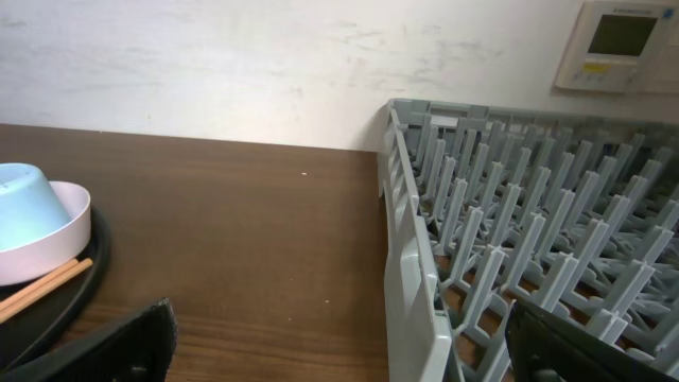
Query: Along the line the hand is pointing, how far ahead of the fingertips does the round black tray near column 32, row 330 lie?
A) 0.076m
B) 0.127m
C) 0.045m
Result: B) 0.127m
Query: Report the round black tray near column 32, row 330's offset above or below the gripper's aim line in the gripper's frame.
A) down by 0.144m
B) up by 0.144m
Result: A) down by 0.144m
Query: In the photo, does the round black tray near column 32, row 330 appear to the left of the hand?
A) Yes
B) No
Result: A) Yes
